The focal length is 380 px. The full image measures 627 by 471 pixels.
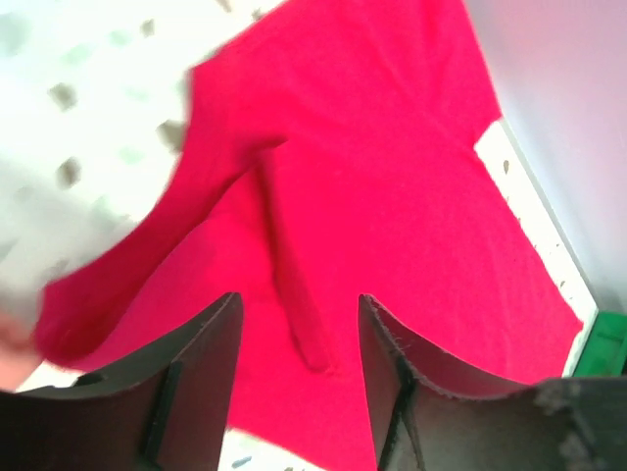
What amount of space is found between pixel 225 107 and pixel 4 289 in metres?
0.15

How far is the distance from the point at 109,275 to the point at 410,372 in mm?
193

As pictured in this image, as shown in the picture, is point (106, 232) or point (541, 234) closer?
point (106, 232)

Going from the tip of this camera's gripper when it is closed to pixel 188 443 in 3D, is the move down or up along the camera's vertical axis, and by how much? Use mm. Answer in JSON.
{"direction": "down", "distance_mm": 21}

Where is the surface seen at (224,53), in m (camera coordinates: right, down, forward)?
(-0.059, -0.114, 0.235)

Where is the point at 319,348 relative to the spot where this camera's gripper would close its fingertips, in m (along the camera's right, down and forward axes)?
(0.008, 0.063, 0.157)

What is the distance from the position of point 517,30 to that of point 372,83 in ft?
0.51

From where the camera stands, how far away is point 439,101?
0.35 m

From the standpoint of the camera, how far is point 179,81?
223mm

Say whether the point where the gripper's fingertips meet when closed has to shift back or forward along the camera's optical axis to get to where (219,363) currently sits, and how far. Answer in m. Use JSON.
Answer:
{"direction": "back", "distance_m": 0.038}

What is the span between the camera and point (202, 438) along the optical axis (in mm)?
94

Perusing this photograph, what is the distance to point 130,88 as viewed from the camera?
0.21 meters

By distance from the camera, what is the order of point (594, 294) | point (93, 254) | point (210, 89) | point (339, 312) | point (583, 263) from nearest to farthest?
1. point (93, 254)
2. point (210, 89)
3. point (339, 312)
4. point (583, 263)
5. point (594, 294)

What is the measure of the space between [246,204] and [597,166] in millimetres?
399

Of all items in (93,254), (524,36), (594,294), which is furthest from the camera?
(594,294)

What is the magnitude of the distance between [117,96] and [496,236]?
0.40 m

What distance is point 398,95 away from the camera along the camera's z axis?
321mm

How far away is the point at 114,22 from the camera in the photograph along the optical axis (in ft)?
0.66

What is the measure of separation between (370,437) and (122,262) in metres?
0.27

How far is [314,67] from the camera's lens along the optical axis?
0.27 m

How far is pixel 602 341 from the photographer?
63.2 centimetres

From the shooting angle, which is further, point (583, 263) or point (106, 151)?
point (583, 263)

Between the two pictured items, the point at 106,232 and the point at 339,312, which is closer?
the point at 106,232

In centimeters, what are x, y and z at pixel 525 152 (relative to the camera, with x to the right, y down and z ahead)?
(24.7, -10.3, 45.5)

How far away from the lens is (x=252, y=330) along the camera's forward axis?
26.9 centimetres

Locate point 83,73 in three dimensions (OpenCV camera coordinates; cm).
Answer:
(-12.3, -8.6, 19.6)

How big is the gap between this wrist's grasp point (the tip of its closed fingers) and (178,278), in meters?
0.12
